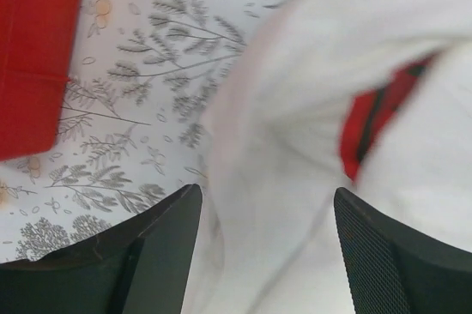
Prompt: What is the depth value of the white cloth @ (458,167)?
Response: 0.181 m

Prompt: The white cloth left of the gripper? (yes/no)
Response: no

